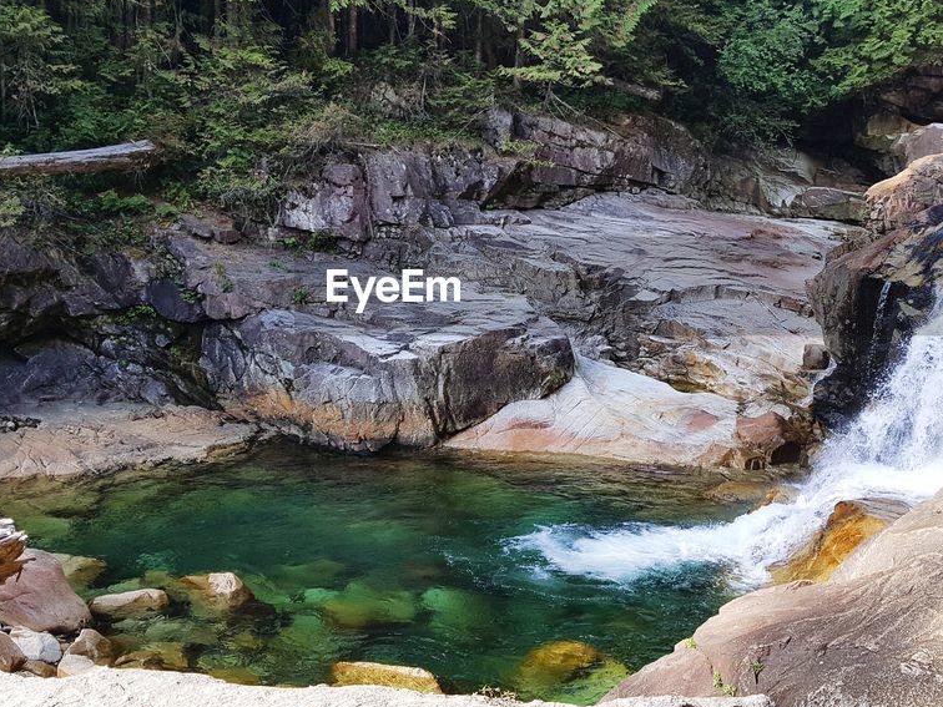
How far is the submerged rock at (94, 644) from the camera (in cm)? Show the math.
Edge pixels: (71, 642), (117, 655)
Real size ≈ 35.1 cm
Apparent size = sqrt((117 - 71)^2 + (655 - 642)^2) = 48 px
Focal length ≈ 870 px
Depth = focal length * real size / apparent size = 870 * 35.1 / 48 = 636.2 cm
